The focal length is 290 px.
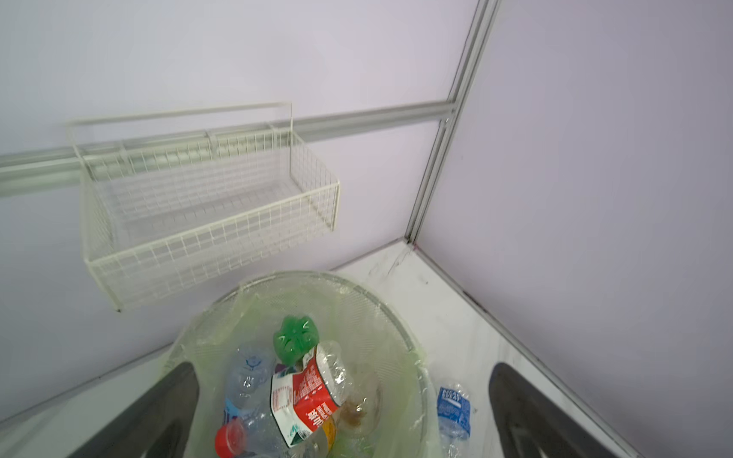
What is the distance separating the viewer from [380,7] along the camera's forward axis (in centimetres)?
45.3

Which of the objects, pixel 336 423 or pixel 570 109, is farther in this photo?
pixel 570 109

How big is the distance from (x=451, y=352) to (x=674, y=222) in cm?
44.0

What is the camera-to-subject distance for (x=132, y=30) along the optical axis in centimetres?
28.3

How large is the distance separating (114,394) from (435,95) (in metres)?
0.828

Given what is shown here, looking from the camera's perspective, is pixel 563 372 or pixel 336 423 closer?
pixel 336 423

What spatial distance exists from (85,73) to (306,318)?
0.368 metres

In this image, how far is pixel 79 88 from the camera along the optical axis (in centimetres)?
28.0

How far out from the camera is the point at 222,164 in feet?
1.397

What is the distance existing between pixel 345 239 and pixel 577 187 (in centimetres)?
50.6

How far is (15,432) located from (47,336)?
15.5 centimetres

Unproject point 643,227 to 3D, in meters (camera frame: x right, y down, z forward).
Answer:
(0.471, -0.004, 0.532)

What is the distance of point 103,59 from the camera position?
0.921 ft

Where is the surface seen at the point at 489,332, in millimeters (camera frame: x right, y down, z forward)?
(294, 231, 733)

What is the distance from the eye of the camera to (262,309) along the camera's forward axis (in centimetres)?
37.3

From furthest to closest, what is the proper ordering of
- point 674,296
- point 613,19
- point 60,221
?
1. point 674,296
2. point 613,19
3. point 60,221

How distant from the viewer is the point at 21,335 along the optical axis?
0.385 m

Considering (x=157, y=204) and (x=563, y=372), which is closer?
(x=157, y=204)

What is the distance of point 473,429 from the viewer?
1.869 feet

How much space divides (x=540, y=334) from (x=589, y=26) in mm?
603

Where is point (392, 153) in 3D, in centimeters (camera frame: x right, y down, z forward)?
(5.8, -16.8, 68.3)

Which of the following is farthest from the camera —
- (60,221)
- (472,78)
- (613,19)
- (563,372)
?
(563,372)

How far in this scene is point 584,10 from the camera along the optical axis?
49.9 centimetres
